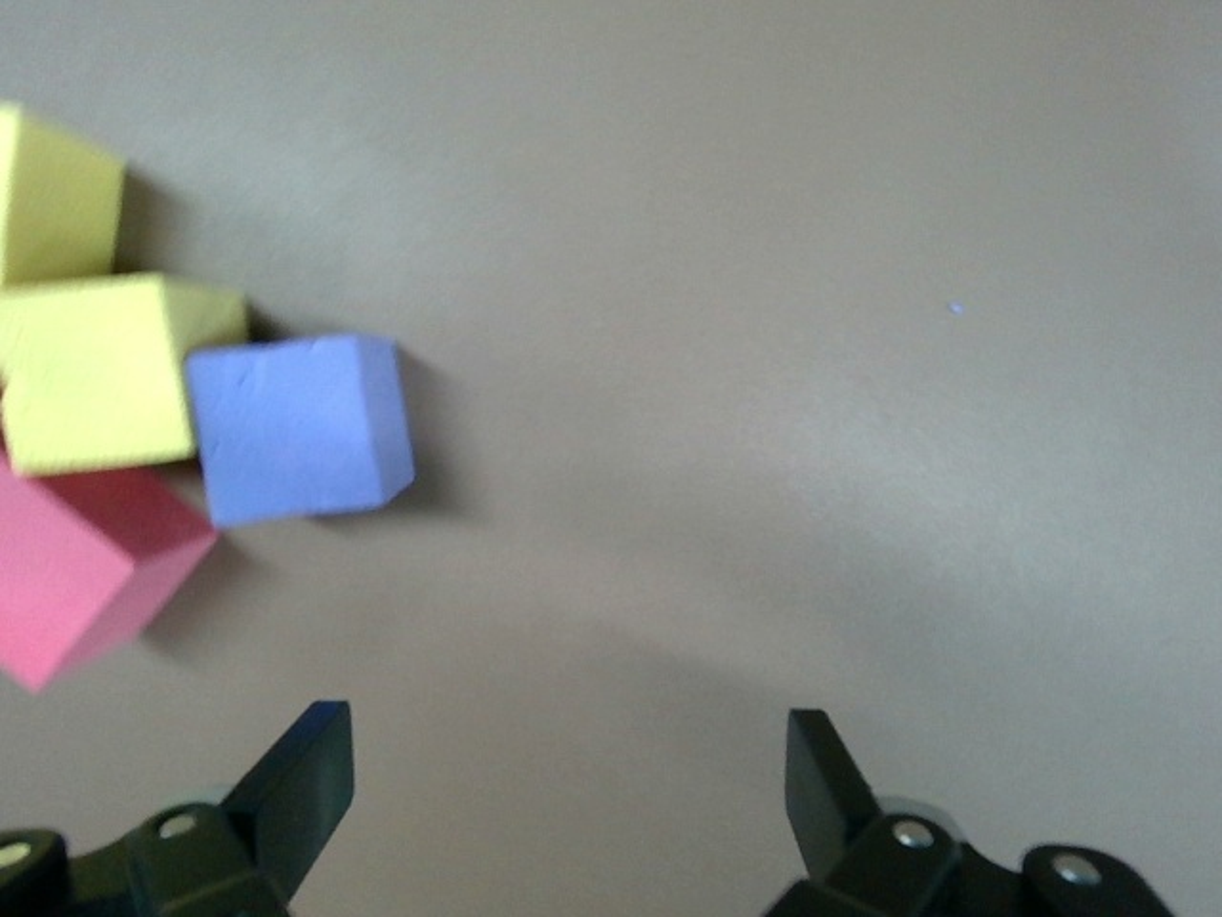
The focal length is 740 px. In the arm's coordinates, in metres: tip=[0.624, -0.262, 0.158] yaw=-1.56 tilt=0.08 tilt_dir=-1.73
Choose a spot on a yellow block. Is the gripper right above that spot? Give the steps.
Yellow block: at (96, 352)
Spot straight below the gripper: (566, 571)
Error right in the picture ~ -0.153 m
Error up in the picture ~ 0.096 m
Picture right, in the arm's axes = (cos(yaw), sin(yaw)) = (cos(-1.56), sin(-1.56)) = (0.011, -1.000)
Picture up, in the arm's axes = (-sin(yaw), cos(yaw)) = (1.000, 0.011)
Move = error right * picture right + error up * picture up = -0.153 * (0.011, -1.000) + 0.096 * (1.000, 0.011) = (0.094, 0.154) m
Goal = tip + move = (0.624, -0.262) + (0.094, 0.154) = (0.718, -0.108) m
Length of the move = sqrt(0.094**2 + 0.154**2) = 0.180 m
Lined up (within 0.02 m)? 0.180 >= 0.02, so no
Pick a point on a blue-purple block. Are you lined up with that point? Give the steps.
Blue-purple block: at (298, 419)
Spot straight below the gripper: (566, 571)
Error right in the picture ~ -0.090 m
Error up in the picture ~ 0.072 m
Picture right, in the arm's axes = (cos(yaw), sin(yaw)) = (cos(-1.56), sin(-1.56)) = (0.011, -1.000)
Picture up, in the arm's axes = (-sin(yaw), cos(yaw)) = (1.000, 0.011)
Move = error right * picture right + error up * picture up = -0.090 * (0.011, -1.000) + 0.072 * (1.000, 0.011) = (0.071, 0.091) m
Goal = tip + move = (0.624, -0.262) + (0.071, 0.091) = (0.695, -0.171) m
Length of the move = sqrt(0.071**2 + 0.091**2) = 0.115 m
Lined up (within 0.02 m)? 0.115 >= 0.02, so no
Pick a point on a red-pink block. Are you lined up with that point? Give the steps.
Red-pink block: at (100, 545)
Spot straight below the gripper: (566, 571)
Error right in the picture ~ -0.161 m
Error up in the picture ~ 0.030 m
Picture right, in the arm's axes = (cos(yaw), sin(yaw)) = (cos(-1.56), sin(-1.56)) = (0.011, -1.000)
Picture up, in the arm's axes = (-sin(yaw), cos(yaw)) = (1.000, 0.011)
Move = error right * picture right + error up * picture up = -0.161 * (0.011, -1.000) + 0.030 * (1.000, 0.011) = (0.028, 0.161) m
Goal = tip + move = (0.624, -0.262) + (0.028, 0.161) = (0.652, -0.101) m
Length of the move = sqrt(0.028**2 + 0.161**2) = 0.163 m
Lined up (within 0.02 m)? 0.163 >= 0.02, so no
